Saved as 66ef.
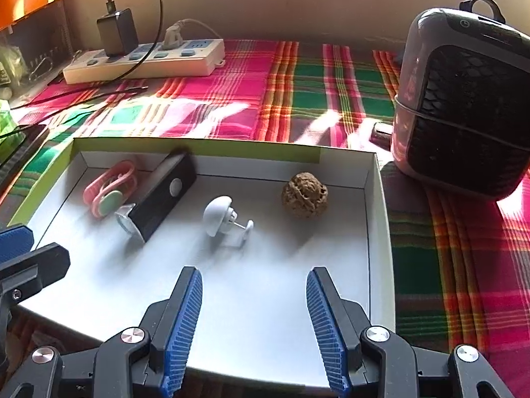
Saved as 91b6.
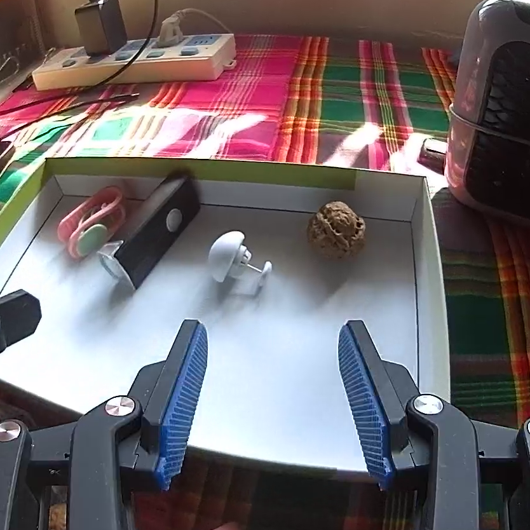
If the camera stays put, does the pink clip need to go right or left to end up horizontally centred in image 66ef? right
